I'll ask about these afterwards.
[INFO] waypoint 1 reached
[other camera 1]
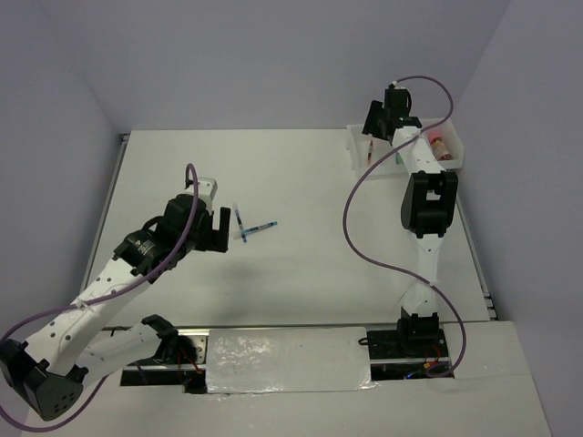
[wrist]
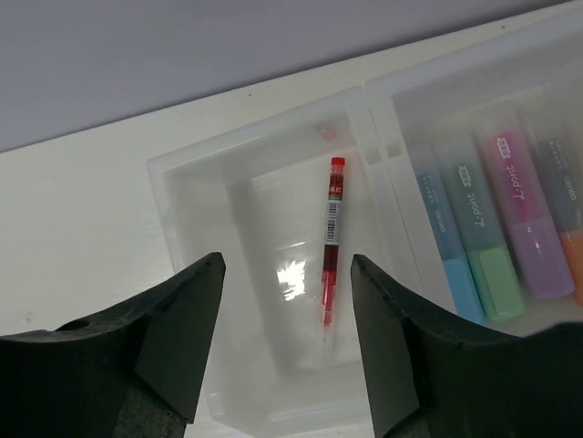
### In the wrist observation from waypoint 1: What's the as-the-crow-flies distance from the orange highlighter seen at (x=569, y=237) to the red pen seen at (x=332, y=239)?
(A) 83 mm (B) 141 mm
(B) 141 mm

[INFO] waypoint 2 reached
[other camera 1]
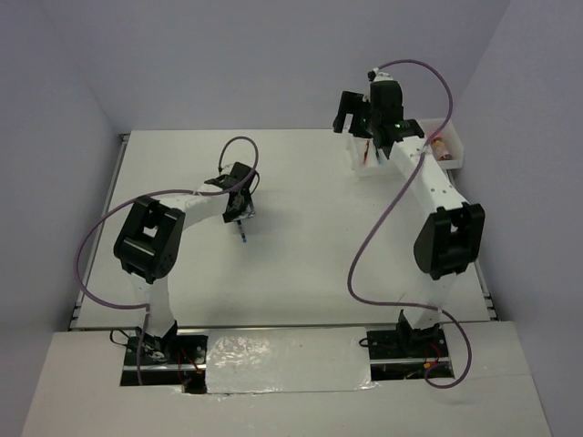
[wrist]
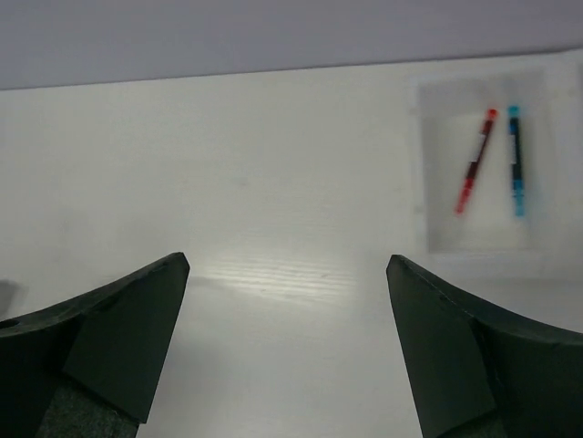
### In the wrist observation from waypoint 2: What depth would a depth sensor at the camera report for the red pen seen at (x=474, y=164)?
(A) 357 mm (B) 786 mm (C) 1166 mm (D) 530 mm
(A) 357 mm

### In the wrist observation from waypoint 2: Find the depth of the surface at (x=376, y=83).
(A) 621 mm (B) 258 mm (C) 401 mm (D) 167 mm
(C) 401 mm

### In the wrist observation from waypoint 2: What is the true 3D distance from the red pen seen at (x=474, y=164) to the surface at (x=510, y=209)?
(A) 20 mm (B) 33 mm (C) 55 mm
(C) 55 mm

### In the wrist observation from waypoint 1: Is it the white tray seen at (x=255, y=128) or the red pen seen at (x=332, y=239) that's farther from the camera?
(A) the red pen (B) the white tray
(A) the red pen

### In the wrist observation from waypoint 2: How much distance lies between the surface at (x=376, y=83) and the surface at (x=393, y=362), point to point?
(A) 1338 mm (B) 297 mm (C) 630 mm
(B) 297 mm

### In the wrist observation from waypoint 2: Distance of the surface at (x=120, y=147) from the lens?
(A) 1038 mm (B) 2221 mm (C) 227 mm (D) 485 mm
(D) 485 mm

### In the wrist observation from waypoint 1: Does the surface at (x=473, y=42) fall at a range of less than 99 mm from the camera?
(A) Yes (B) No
(B) No

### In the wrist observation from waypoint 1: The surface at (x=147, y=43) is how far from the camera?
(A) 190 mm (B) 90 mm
(A) 190 mm

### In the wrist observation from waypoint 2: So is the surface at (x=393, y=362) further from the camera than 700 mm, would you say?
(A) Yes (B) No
(B) No

